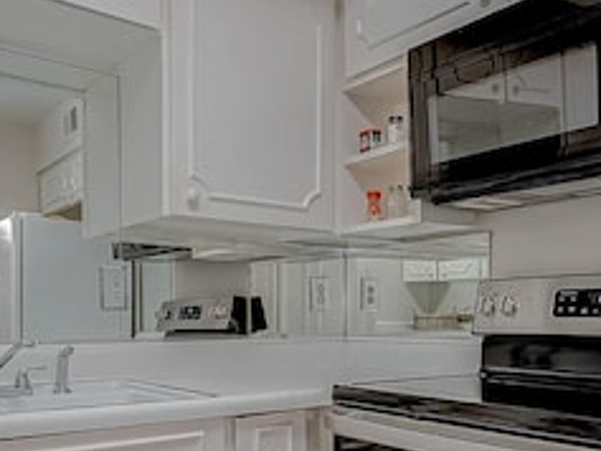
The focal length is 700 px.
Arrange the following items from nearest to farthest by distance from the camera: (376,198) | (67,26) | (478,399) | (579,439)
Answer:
(579,439), (478,399), (67,26), (376,198)

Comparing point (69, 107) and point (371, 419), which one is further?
point (69, 107)

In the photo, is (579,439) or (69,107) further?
(69,107)

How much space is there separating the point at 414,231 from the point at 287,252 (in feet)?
1.59

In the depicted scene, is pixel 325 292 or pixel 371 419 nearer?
pixel 371 419

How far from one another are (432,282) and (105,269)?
1.01 m

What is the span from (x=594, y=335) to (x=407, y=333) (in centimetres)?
68

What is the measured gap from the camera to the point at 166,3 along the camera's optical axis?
1.85 metres

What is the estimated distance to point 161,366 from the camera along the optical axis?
197 centimetres

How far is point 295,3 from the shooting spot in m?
2.15

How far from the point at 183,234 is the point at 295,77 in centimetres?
58

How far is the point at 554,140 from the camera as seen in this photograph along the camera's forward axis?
5.15 feet

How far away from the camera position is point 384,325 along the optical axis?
91.4 inches

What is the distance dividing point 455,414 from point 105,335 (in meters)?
1.03

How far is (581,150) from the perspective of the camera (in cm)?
152

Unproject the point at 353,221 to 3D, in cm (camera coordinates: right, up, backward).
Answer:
(16, 0, -219)

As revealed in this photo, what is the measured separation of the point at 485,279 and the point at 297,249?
643mm

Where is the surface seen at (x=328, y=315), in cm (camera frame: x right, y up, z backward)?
(9, -32, -241)

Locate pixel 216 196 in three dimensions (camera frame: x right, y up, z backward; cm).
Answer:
(-23, 7, -190)

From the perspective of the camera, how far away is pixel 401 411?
1.48 m

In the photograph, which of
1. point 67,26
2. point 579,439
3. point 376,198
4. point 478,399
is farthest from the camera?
point 376,198

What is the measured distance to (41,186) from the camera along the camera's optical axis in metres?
1.92

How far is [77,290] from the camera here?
1.91m
